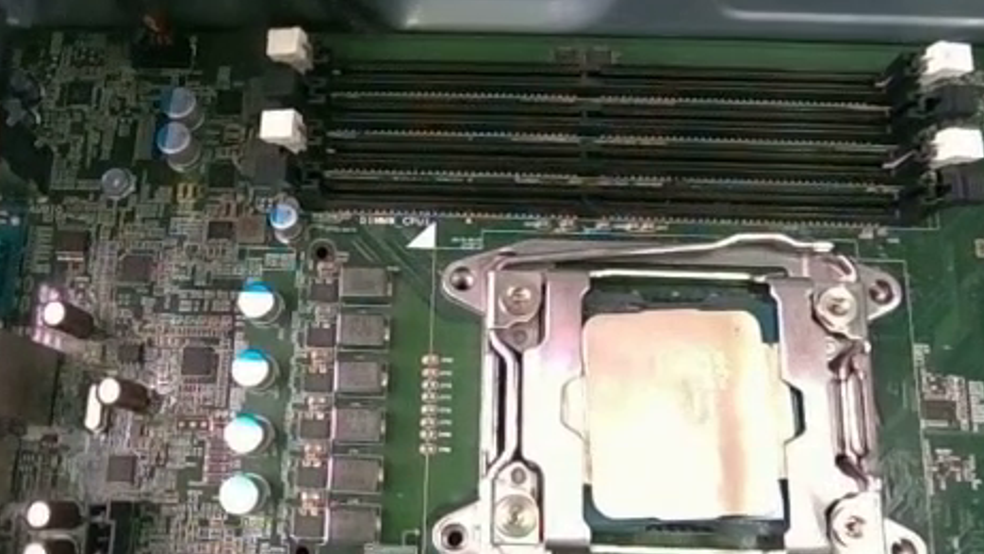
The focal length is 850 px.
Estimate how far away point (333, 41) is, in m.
0.205
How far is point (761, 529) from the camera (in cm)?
17.3
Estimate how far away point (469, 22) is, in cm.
20.7
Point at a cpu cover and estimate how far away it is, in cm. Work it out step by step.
Location: (552, 408)
Edge pixels: (480, 429), (876, 414)
Apparent span = √((876 - 480)² + (429 - 414)²) = 396 px
True span ≈ 8.3 cm
Depth = focal length · true span / apparent span = 850 · 8.3 / 396 = 17.8 cm
